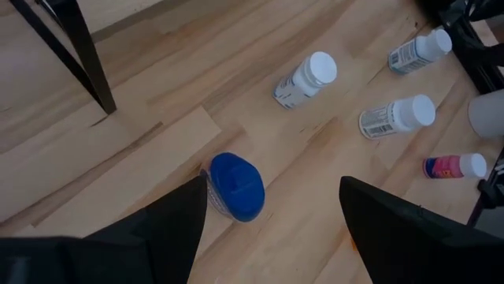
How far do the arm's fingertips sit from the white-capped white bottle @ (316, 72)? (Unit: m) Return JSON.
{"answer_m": 0.216}
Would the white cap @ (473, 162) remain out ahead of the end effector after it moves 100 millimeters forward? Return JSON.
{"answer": true}
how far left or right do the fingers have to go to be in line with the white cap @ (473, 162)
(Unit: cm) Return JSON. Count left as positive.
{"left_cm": -33.0}
